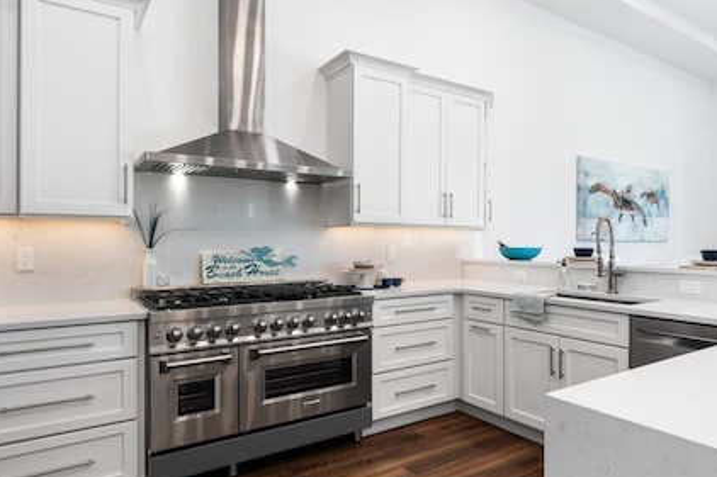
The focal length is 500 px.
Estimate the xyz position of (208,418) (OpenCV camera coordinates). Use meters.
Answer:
(-0.72, 0.88, 2.52)

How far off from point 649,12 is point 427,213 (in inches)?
127

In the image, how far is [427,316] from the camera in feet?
10.9

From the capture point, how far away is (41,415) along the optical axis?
2241 mm

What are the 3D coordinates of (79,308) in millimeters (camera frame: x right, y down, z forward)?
(-1354, 342, 2580)

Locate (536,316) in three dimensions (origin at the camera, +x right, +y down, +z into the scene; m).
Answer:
(1.06, 0.46, 2.89)

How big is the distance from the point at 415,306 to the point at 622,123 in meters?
3.76

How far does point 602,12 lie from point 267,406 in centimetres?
467

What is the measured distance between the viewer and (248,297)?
282 cm

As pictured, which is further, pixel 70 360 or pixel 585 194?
pixel 585 194

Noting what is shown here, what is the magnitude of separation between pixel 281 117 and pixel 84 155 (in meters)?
1.26

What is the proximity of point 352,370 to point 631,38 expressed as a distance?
188 inches

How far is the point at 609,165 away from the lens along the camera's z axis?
5.20m

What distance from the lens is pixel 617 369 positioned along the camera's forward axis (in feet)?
8.08

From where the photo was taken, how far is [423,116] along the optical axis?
3.60m

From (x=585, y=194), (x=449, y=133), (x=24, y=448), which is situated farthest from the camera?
(x=585, y=194)

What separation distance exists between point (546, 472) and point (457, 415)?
8.32 feet

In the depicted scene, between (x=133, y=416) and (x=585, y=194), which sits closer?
(x=133, y=416)

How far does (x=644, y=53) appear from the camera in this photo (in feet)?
18.2

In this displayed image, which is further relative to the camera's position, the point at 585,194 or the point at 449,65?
the point at 585,194

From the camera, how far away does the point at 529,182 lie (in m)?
4.60

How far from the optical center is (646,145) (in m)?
5.57

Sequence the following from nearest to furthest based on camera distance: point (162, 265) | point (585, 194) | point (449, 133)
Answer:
point (162, 265)
point (449, 133)
point (585, 194)
